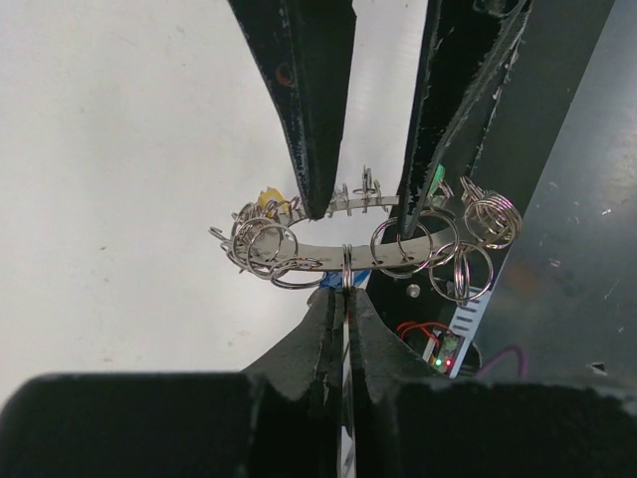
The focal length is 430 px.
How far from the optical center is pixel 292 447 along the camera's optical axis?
51 millimetres

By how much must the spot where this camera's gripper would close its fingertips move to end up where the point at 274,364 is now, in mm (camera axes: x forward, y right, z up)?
(-67, -19, -4)

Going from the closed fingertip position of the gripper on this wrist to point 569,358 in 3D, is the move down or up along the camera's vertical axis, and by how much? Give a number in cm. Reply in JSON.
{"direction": "down", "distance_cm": 11.2}

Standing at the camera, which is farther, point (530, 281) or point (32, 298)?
point (32, 298)

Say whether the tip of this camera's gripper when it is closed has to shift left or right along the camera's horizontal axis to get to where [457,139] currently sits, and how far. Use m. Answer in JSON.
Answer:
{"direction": "right", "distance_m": 0.117}

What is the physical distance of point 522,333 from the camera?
44.6 cm

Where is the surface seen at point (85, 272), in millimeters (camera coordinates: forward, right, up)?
(466, -241, -35)

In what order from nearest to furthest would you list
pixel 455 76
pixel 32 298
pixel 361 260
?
pixel 455 76 → pixel 361 260 → pixel 32 298

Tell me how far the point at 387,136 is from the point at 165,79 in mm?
206

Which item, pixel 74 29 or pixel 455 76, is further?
pixel 74 29

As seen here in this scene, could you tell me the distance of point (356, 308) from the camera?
11.8 centimetres

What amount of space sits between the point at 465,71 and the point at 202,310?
16.66 inches

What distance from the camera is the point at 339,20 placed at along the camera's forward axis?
128 millimetres

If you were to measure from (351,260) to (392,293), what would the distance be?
0.31 meters

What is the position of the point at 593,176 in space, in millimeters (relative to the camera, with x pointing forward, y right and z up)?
(390, 262, 59)

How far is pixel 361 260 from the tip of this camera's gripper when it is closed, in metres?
0.01

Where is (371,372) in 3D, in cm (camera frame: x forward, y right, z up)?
(7.6, 1.0, -2.4)

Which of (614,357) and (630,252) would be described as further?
(614,357)

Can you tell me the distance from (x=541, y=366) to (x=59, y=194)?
0.53 metres

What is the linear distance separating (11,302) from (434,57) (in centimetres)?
53.9

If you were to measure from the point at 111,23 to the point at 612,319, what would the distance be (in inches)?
22.16

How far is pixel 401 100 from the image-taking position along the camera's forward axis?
0.38 m

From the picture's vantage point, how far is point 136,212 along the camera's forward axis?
1.444 ft

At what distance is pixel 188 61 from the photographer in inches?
15.42

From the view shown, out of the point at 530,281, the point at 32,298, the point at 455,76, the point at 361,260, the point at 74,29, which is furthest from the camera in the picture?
the point at 32,298

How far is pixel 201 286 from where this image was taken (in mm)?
460

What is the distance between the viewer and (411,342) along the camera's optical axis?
457 mm
